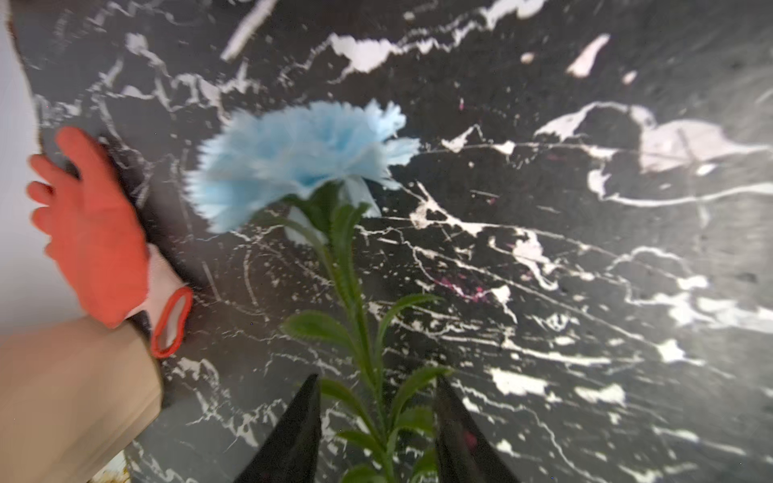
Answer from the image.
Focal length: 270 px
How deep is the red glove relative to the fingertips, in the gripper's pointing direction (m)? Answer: 0.103
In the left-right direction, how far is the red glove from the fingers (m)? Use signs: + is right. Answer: -0.191
